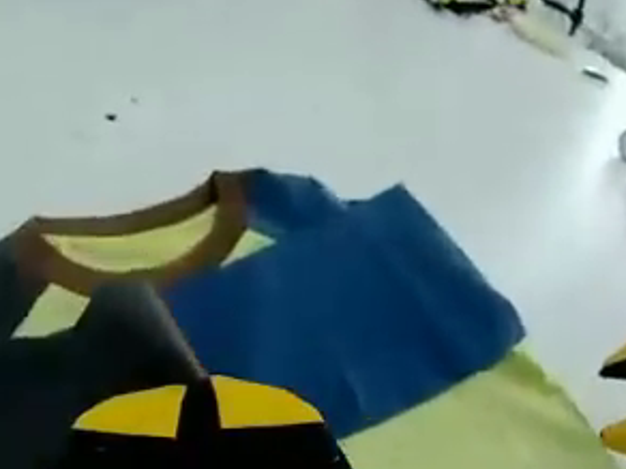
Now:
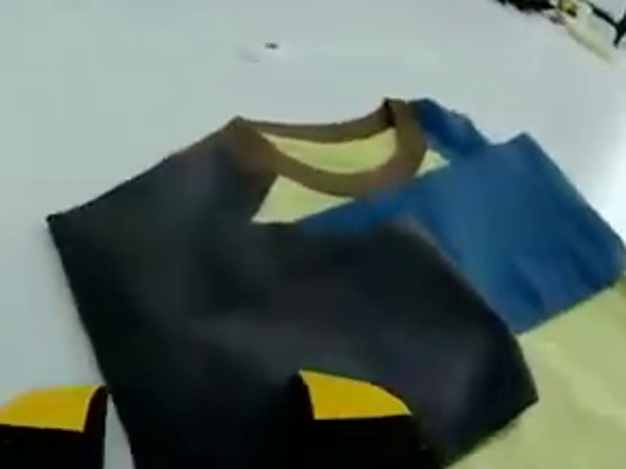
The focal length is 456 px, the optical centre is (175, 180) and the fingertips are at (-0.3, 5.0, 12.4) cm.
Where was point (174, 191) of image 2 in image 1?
out of view
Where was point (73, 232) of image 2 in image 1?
out of view
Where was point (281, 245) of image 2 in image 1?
[43, 363]
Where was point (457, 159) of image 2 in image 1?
[289, 235]
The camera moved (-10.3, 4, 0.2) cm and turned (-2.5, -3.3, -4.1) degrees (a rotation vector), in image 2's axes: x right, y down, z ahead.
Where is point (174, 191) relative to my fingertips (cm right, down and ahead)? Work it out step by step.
Same point in image 1: out of view, so can't triangulate
Estimated depth ≈ 20.3 cm
Right of the camera = (x − centre x) × depth ÷ focal length = (174 − 175) × 20.3 ÷ 456 = 0.0 cm
Down from the camera = (y − centre y) × depth ÷ focal length = (191 − 180) × 20.3 ÷ 456 = 0.5 cm
From the fingertips = (right, down, depth) − fingertips = (0.0, 0.5, 20.3) − (-0.3, 5.0, 12.4) = (0.3, -4.5, 7.9) cm
Would the fingertips close on that exact spot? no
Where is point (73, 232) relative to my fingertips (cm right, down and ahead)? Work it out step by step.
Same point in image 1: out of view, so can't triangulate
Estimated depth ≈ 18.2 cm
Right of the camera = (x − centre x) × depth ÷ focal length = (73 − 175) × 18.2 ÷ 456 = -4.1 cm
Down from the camera = (y − centre y) × depth ÷ focal length = (232 − 180) × 18.2 ÷ 456 = 2.1 cm
From the fingertips = (right, down, depth) − fingertips = (-4.1, 2.1, 18.2) − (-0.3, 5.0, 12.4) = (-3.8, -2.9, 5.8) cm
Would the fingertips close on that exact spot? no
